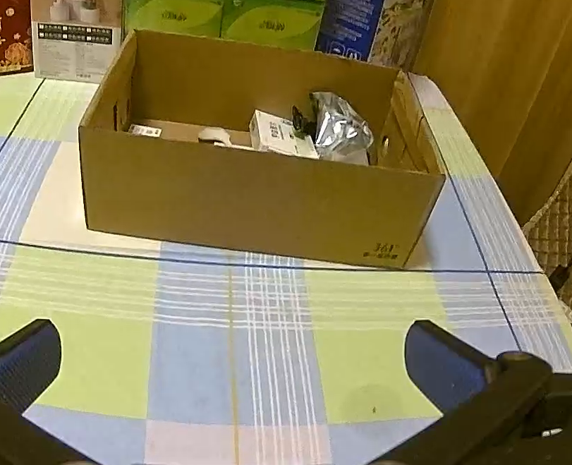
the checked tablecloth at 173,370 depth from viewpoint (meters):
0.423
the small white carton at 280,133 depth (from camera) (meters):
0.605
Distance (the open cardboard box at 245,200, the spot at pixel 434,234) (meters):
0.253
